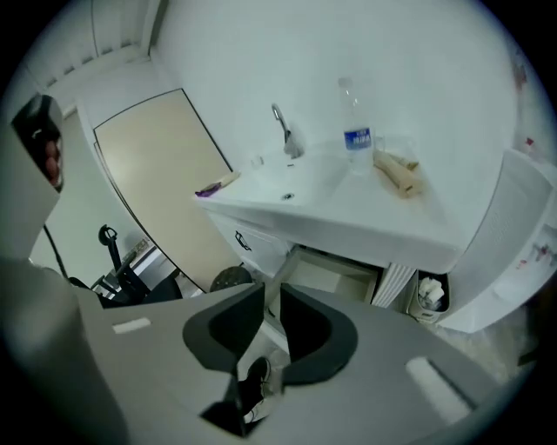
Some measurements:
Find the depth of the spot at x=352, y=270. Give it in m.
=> 0.307
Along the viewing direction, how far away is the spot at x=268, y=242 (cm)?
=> 46.8
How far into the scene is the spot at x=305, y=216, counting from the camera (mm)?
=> 190
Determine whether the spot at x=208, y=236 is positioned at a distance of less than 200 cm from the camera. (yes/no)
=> yes
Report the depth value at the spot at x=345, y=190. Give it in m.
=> 0.252
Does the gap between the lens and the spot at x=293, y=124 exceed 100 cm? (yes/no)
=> no
